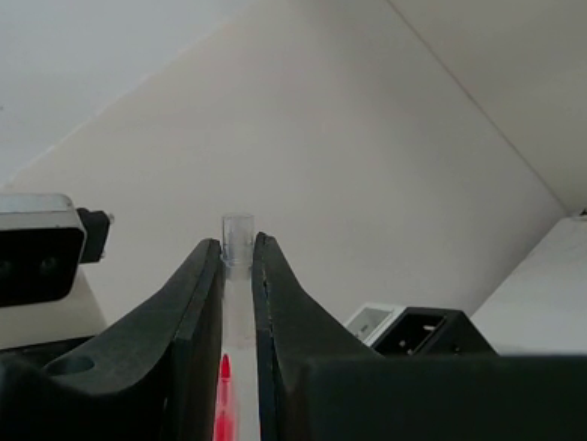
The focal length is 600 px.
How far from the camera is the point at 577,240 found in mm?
833

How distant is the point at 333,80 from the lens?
0.88 metres

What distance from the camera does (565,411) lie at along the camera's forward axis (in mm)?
33

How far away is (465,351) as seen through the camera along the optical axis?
584 millimetres

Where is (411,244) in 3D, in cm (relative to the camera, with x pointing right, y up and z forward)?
(17.1, -3.4, 88.4)

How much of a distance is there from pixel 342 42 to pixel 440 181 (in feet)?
0.84

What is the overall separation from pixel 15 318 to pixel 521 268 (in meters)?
0.77

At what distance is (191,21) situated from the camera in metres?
0.84

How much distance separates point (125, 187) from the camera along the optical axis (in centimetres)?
78.9

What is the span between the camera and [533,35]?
758mm

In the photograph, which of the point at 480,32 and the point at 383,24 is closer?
the point at 480,32

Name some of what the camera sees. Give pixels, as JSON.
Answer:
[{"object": "thin clear-barrelled pen", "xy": [237, 237]}]

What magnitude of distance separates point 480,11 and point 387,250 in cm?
35.6

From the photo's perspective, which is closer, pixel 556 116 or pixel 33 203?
pixel 33 203

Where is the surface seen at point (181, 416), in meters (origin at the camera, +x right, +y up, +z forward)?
(-0.012, -0.020, 0.062)

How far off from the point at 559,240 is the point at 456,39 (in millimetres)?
323

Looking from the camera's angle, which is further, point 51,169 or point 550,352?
point 51,169

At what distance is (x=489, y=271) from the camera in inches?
35.84
